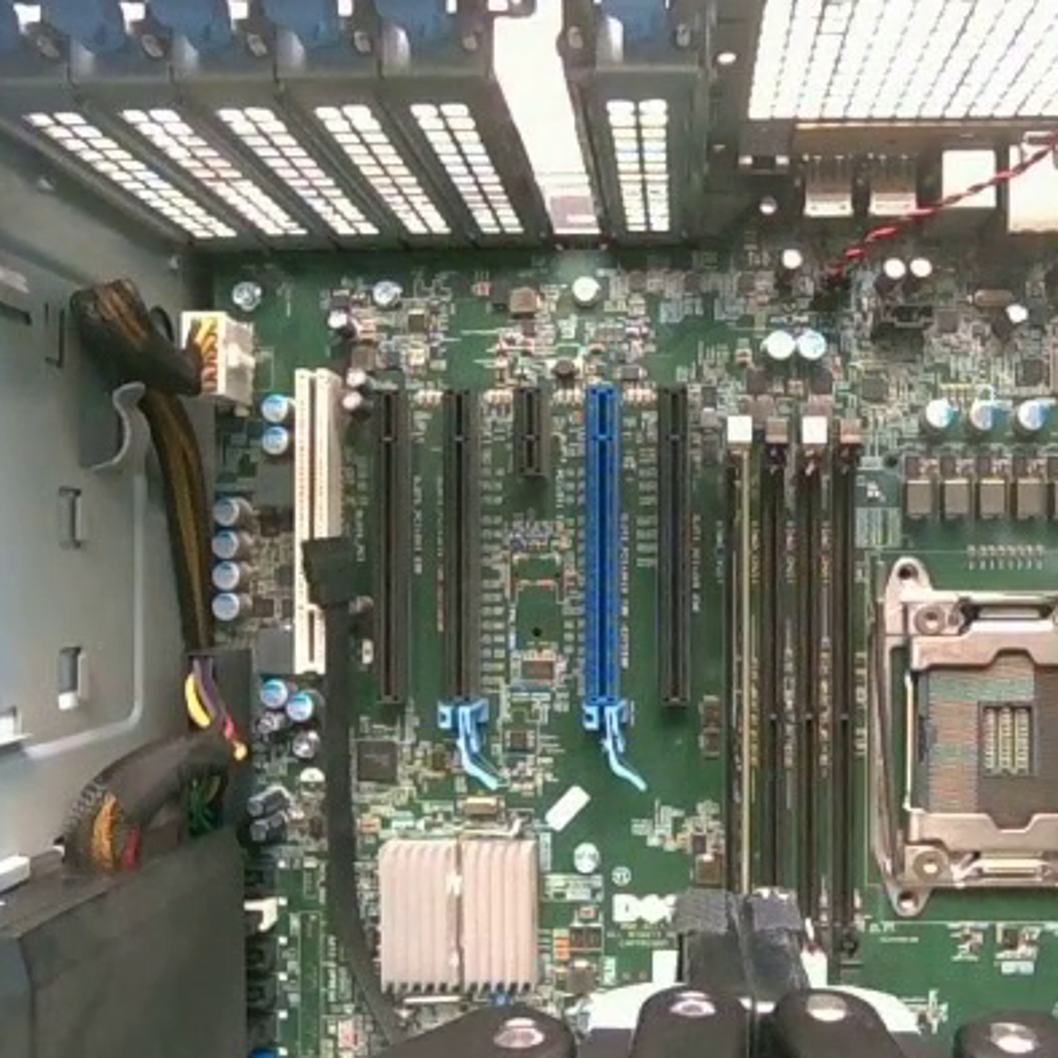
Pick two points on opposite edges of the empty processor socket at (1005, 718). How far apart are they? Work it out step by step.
Physical span ≈ 8.5 cm
Edges: (1005, 592), (1005, 887)
Span in pixels = 887 − 592 = 295 px
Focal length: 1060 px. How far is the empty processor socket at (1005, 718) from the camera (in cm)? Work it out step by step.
Distance = focal length × physical span / span in pixels = 1060 × 8.5 / 295 = 30.5 cm
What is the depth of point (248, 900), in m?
0.309
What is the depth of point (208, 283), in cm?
31.4
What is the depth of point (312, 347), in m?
0.313
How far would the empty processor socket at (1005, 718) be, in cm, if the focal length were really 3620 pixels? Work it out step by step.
Distance = focal length × physical span / span in pixels = 3620 × 8.5 / 295 = 104.3 cm
